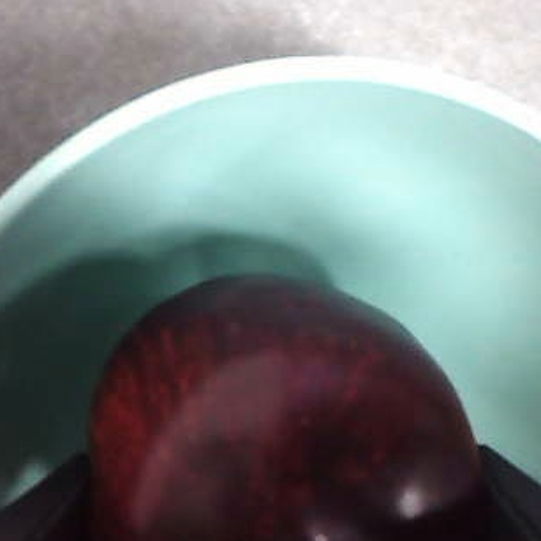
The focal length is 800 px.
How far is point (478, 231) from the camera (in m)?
0.143
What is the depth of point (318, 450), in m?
0.103
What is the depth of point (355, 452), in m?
0.103
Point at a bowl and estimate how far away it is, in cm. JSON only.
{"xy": [400, 184], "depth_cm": 14.1}
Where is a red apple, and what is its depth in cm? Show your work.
Pixel: (286, 517)
Opposite edges: (96, 484), (478, 484)
Size in pixels = 478 − 96 = 382 px
Real size ≈ 5.2 cm
Depth = focal length × real size / size in pixels = 800 × 5.2 / 382 = 10.9 cm
